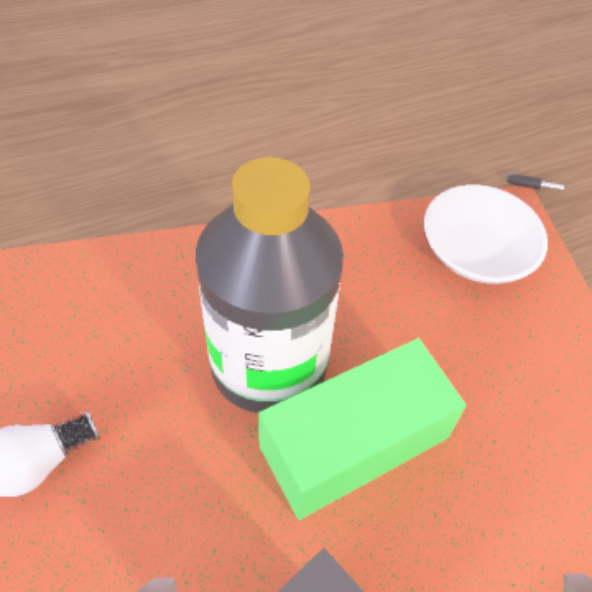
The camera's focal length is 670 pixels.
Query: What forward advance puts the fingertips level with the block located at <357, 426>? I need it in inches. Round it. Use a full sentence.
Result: The fingertips would draw level with the block located at <357, 426> after a forward move of 7 inches.
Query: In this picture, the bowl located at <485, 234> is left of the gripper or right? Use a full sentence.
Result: To grasp the bowl located at <485, 234>, the jaws have to slide right.
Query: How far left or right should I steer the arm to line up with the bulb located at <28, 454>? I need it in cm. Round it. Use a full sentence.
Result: The lateral shift required before the jaws line up with the bulb located at <28, 454> is 15 centimetres to the left.
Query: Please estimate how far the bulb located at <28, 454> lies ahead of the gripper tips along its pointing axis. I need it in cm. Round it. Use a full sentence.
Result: The approach-axis offset between the TCP and the bulb located at <28, 454> is 16 centimetres.
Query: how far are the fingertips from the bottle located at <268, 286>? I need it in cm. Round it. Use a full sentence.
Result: The bottle located at <268, 286> is located 15 centimetres from the end effector's fingertips.
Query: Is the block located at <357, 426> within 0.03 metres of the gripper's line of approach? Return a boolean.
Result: true
